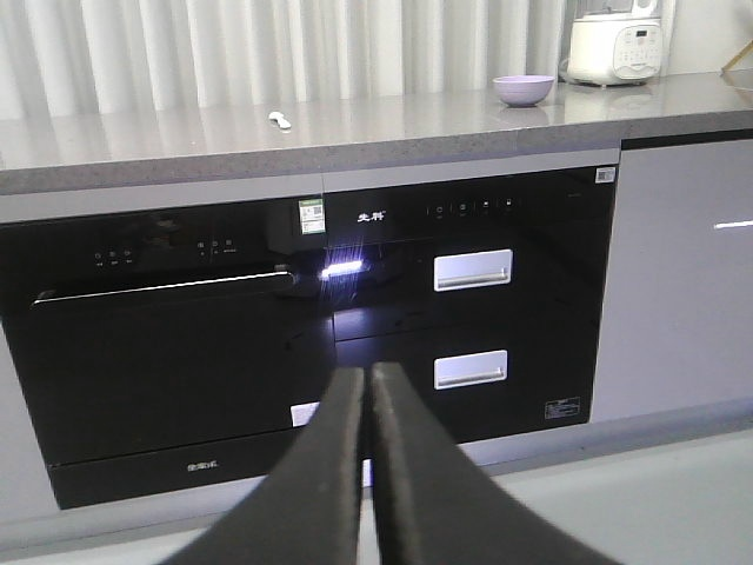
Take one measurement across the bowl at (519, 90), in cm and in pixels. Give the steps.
Real size ≈ 11.4 cm
Endpoints: (495, 90), (550, 90)
Apparent size = 550 - 495 = 55 px
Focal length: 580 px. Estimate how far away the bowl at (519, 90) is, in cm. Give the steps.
Distance from the camera = focal length × real size / apparent size = 580 × 11.4 / 55 = 120.2 cm
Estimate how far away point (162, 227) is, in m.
1.023
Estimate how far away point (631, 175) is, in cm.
115.3
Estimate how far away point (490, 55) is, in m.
1.667
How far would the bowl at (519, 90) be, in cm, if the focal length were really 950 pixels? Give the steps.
Distance from the camera = focal length × real size / apparent size = 950 × 11.4 / 55 = 196.9 cm
